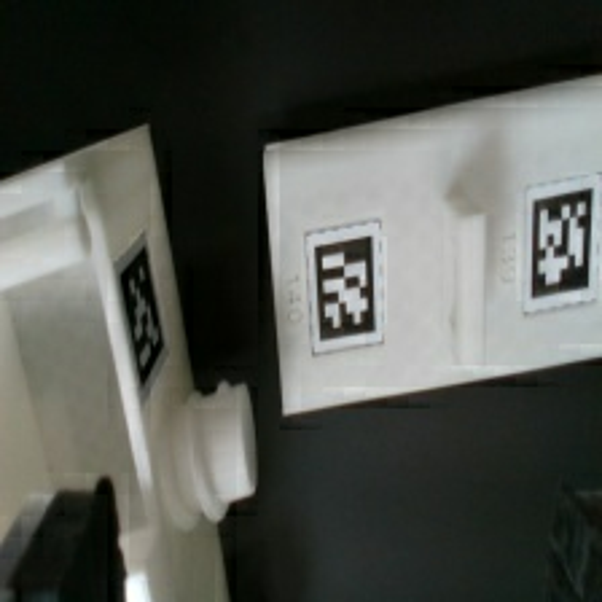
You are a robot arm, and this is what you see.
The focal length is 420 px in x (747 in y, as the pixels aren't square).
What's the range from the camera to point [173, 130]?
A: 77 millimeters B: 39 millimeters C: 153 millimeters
C
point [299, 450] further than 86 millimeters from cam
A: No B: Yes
B
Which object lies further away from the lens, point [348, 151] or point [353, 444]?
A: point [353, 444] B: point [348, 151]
A
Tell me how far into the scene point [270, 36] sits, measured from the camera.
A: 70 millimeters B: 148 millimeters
B
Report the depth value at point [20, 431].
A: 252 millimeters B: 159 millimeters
B
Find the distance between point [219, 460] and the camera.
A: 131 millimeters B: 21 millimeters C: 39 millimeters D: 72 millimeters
A
